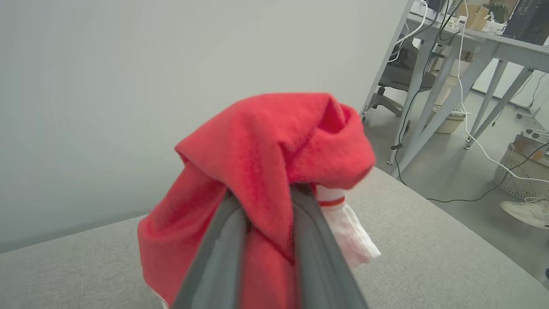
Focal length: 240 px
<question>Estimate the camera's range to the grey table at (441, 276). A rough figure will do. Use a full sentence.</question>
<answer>In camera coordinates, the grey table at (441, 276) has a depth of 16 inches.</answer>
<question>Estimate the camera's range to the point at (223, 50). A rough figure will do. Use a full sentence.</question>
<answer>In camera coordinates, the point at (223, 50) has a depth of 17 inches.</answer>
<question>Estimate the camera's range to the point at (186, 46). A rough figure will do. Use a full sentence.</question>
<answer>In camera coordinates, the point at (186, 46) has a depth of 16 inches.</answer>
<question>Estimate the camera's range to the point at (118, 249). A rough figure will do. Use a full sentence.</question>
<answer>In camera coordinates, the point at (118, 249) has a depth of 11 inches.</answer>
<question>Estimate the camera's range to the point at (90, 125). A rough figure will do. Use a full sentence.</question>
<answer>In camera coordinates, the point at (90, 125) has a depth of 15 inches.</answer>
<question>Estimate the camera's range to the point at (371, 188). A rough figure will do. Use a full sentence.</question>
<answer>In camera coordinates, the point at (371, 188) has a depth of 22 inches.</answer>
